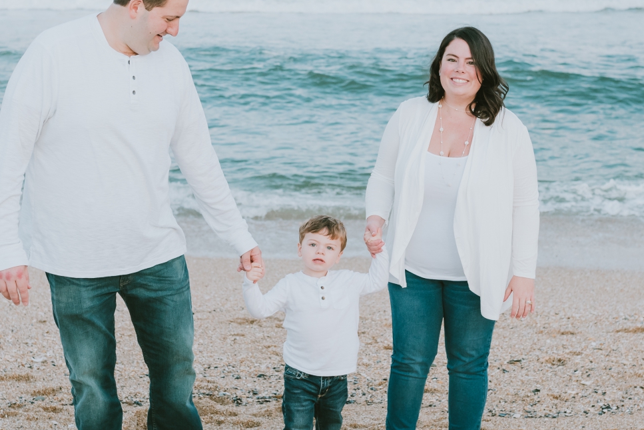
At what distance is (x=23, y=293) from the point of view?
7.91 ft

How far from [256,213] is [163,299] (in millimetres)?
5238

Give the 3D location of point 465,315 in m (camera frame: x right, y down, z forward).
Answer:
(0.52, 0.37, 2.96)

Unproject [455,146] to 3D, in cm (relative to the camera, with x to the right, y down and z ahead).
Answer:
(48, -25, 290)

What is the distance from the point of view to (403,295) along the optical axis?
2.99 m

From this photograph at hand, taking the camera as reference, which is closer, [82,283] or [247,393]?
[82,283]

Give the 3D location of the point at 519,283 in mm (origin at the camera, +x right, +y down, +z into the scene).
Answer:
(724, 251, 2965)

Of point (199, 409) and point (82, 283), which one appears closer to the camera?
point (82, 283)

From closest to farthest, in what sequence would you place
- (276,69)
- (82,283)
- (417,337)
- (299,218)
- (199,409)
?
(82,283), (417,337), (199,409), (299,218), (276,69)

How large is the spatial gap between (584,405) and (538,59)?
1327cm

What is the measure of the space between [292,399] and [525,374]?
1.85 m

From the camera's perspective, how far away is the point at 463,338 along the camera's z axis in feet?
9.81

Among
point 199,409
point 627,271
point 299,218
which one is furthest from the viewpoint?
point 299,218

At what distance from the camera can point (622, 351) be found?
4578 millimetres

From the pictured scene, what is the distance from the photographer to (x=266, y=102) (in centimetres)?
1290

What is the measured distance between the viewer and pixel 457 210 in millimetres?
2813

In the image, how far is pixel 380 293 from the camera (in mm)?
5741

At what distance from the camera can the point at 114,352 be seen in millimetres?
2706

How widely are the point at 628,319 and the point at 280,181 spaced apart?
4.59 metres

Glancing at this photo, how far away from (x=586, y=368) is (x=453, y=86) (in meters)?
2.19

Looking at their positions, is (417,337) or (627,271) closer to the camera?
(417,337)

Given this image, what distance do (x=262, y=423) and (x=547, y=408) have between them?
53.5 inches

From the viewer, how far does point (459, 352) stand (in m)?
3.02
